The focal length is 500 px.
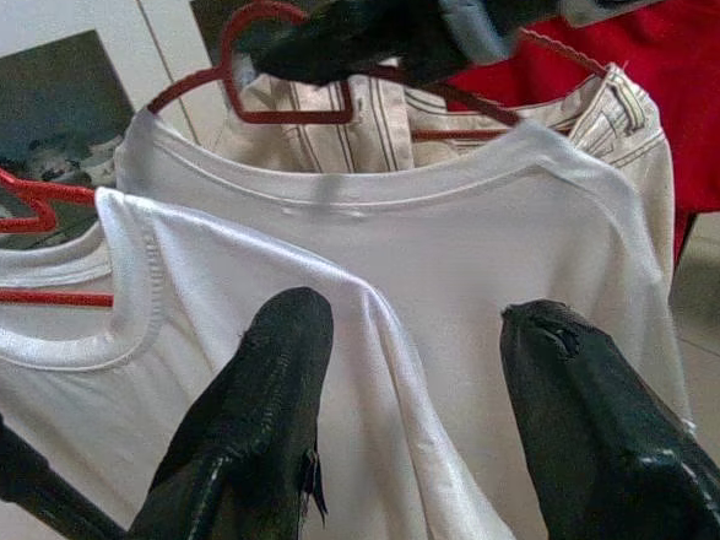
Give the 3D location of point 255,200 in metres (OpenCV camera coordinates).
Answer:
(-0.062, -0.041, 0.297)

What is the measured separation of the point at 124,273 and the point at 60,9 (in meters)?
0.52

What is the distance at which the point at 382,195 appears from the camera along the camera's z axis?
26.2 centimetres

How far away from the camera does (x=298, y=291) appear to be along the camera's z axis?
0.10 metres

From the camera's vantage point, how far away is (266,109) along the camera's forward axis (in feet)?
1.19

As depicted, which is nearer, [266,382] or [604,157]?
[266,382]

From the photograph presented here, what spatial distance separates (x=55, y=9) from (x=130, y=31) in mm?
81

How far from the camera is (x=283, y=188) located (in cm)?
28.6

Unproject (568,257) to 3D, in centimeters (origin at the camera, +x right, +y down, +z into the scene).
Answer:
(11.5, -0.7, 27.3)

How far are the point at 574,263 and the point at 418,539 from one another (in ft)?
0.66

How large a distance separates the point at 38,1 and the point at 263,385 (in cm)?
69.3

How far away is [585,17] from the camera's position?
0.614ft

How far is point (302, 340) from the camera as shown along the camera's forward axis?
0.256 ft

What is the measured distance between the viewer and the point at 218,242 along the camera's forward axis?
23.1 centimetres

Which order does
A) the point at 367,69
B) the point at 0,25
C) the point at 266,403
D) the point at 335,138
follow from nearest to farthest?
the point at 266,403, the point at 367,69, the point at 335,138, the point at 0,25

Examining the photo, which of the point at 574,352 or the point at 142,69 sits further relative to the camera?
the point at 142,69

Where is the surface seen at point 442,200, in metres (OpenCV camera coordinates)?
(0.041, -0.035, 0.250)

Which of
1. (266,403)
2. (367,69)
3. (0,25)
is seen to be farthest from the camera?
(0,25)

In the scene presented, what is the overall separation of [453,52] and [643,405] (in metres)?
0.18

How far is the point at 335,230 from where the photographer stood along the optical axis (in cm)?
29.3

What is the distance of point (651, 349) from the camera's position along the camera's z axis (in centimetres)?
28.1

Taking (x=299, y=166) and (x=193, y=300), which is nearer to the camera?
(x=193, y=300)

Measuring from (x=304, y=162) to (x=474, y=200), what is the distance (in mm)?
152
